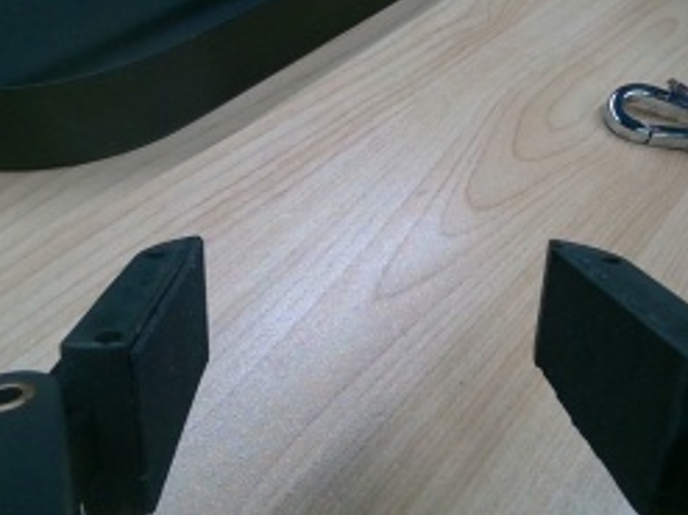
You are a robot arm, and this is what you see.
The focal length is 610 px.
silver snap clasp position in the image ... 683,118
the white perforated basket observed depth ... Can't see any white perforated basket.
